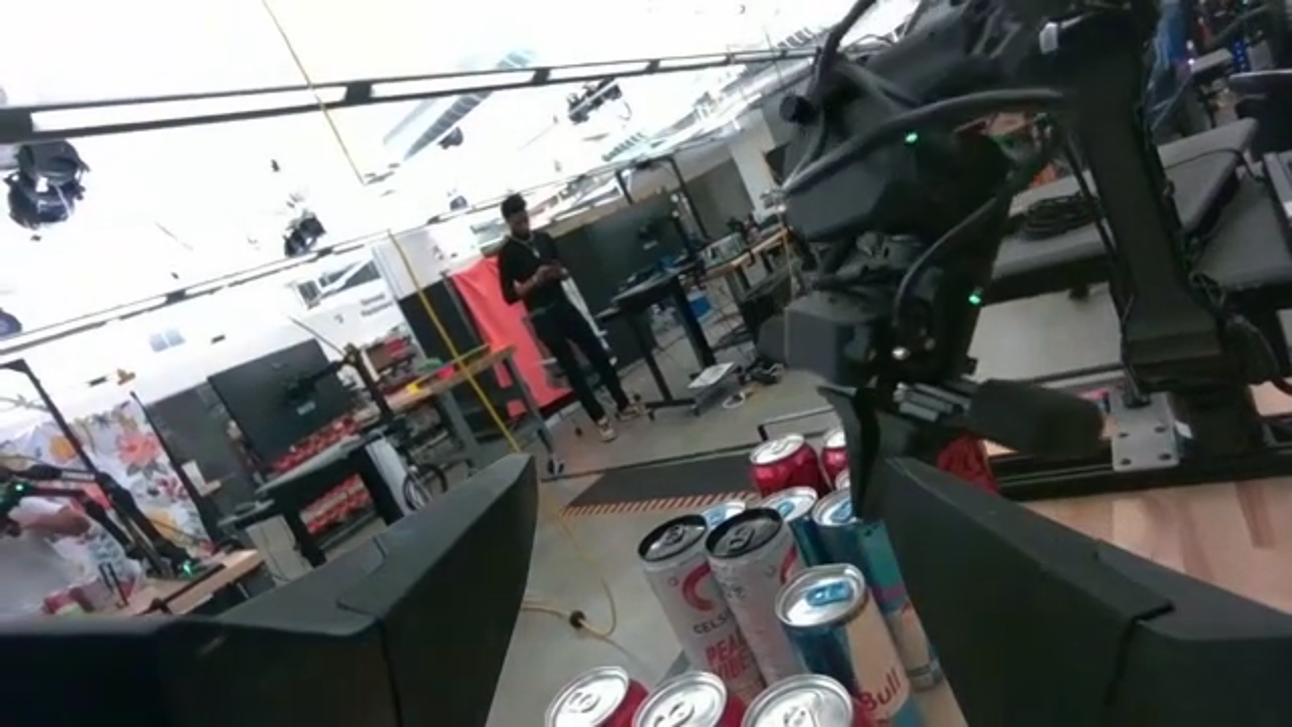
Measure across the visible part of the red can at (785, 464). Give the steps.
Actual size ≈ 6.1 cm
Endpoints: (752, 466), (818, 464)
Apparent size = sqrt((818 - 752)^2 + (466 - 464)^2) = 66 px
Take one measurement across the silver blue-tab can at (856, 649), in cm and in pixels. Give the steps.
Actual size ≈ 4.6 cm
Endpoints: (812, 670), (889, 635)
Apparent size = sqrt((889 - 812)^2 + (670 - 635)^2) = 85 px
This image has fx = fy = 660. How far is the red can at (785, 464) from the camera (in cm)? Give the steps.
Depth = focal length * actual size / apparent size = 660 * 6.1 / 66 = 61.0 cm
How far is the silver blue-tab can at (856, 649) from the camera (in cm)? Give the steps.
Depth = focal length * actual size / apparent size = 660 * 4.6 / 85 = 35.7 cm
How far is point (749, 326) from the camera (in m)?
4.720
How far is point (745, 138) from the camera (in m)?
5.590
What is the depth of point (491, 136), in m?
5.242
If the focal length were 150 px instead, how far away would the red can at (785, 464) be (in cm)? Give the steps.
Depth = focal length * actual size / apparent size = 150 * 6.1 / 66 = 13.9 cm
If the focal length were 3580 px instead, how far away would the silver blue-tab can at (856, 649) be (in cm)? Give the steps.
Depth = focal length * actual size / apparent size = 3580 * 4.6 / 85 = 193.7 cm
